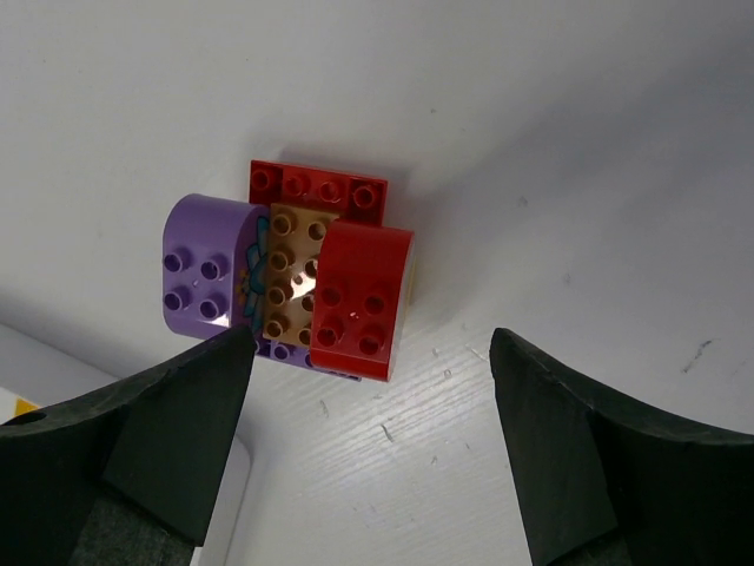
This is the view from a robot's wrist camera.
<question>so is the purple lego @ (213, 236) within 0.03 meters of the fingertips in a straight line or what? (yes/no)</question>
<answer>No.</answer>
<question>would the gripper's fingertips end up short of the red lego @ (365, 268) after going 0.02 meters forward? (yes/no)</question>
<answer>Yes.</answer>
<question>Direction check: does moving the purple lego @ (213, 236) to the red lego @ (365, 268) mean going left or right in the image?</question>
<answer>Right.</answer>
